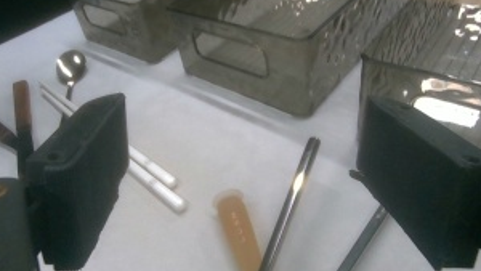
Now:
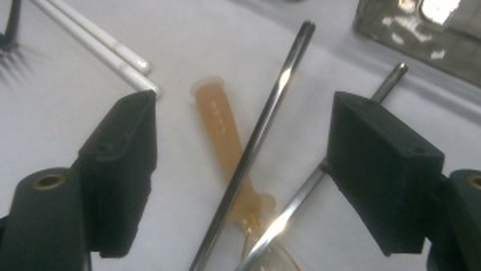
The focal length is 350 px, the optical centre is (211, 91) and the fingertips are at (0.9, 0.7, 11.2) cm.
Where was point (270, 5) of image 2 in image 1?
[281, 123]
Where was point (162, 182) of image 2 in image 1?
out of view
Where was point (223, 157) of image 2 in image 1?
[244, 267]
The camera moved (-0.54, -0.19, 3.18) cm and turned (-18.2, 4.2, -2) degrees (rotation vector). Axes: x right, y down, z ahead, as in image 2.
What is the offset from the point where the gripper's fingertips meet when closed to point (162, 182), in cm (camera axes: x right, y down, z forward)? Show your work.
Same point in image 1: out of view, so can't triangulate
Depth by eye ≈ 18.7 cm
Right of the camera = (x - centre x) * depth / focal length = (162 - 211) * 18.7 / 350 = -2.6 cm
Down from the camera = (y - centre y) * depth / focal length = (182 - 91) * 18.7 / 350 = 4.9 cm
Offset = (right, down, depth) - fingertips = (-2.6, 4.9, 18.7) - (0.9, 0.7, 11.2) = (-3.5, 4.2, 7.5) cm
Between the fingers? no
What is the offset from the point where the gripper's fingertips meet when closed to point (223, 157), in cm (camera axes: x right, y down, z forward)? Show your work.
Same point in image 1: (244, 267)
Lens distortion: small, but the shift is too small to rely on once the turn is undone
Depth by eye ≈ 18.4 cm
Right of the camera = (x - centre x) * depth / focal length = (223 - 211) * 18.4 / 350 = 0.6 cm
Down from the camera = (y - centre y) * depth / focal length = (157 - 91) * 18.4 / 350 = 3.5 cm
Offset = (right, down, depth) - fingertips = (0.6, 3.5, 18.4) - (0.9, 0.7, 11.2) = (-0.3, 2.8, 7.2) cm
Between the fingers? no
